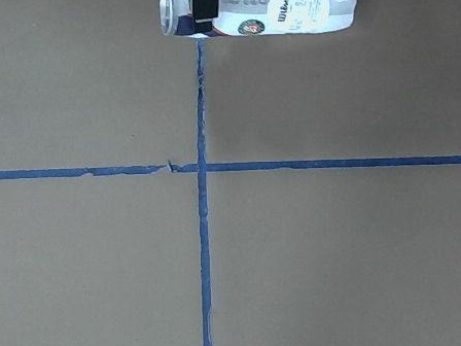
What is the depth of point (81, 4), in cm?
91.8
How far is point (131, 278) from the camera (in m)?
0.778
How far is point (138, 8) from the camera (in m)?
0.917
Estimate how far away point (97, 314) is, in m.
0.765
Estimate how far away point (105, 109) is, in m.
0.859
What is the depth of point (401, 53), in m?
0.909
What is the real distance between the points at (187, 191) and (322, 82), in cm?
21.4
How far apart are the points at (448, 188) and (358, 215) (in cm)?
11.4
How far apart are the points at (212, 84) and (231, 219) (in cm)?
17.0
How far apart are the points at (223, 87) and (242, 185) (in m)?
0.129
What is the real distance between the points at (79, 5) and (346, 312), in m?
0.499
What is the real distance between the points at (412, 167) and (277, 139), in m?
0.164
